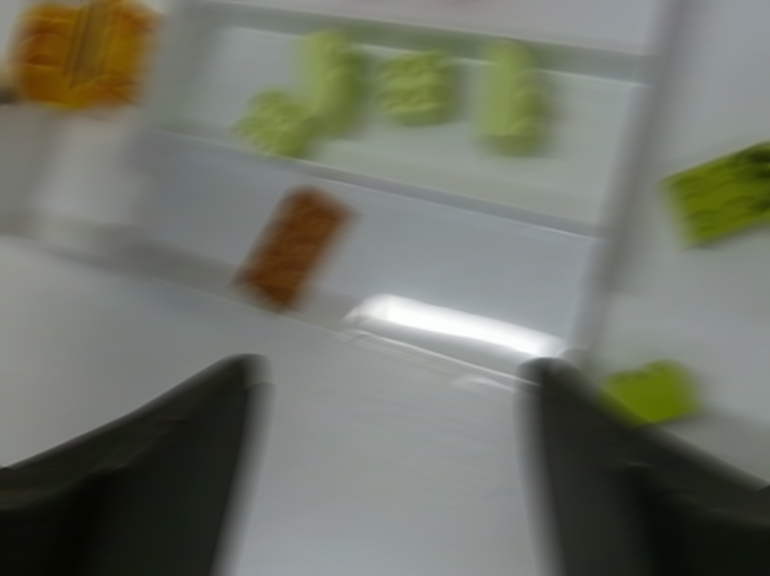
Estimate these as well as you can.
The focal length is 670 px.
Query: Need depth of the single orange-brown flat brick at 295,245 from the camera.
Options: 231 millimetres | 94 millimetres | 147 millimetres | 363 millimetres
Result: 363 millimetres
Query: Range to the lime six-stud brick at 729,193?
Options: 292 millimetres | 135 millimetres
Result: 292 millimetres
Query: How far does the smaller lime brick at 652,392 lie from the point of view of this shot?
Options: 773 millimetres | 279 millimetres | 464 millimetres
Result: 279 millimetres
